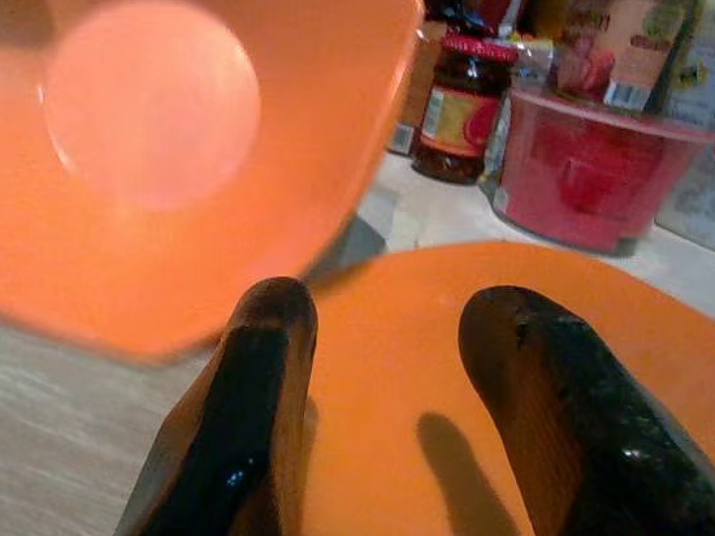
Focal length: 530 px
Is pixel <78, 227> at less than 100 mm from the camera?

No.

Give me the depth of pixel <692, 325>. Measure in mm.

About 226 mm.

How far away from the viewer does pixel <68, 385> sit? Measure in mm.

About 145 mm.

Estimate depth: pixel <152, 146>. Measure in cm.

About 20.9 cm.

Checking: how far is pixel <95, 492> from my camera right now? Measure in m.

About 0.118 m.

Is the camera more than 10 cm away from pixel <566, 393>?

No.

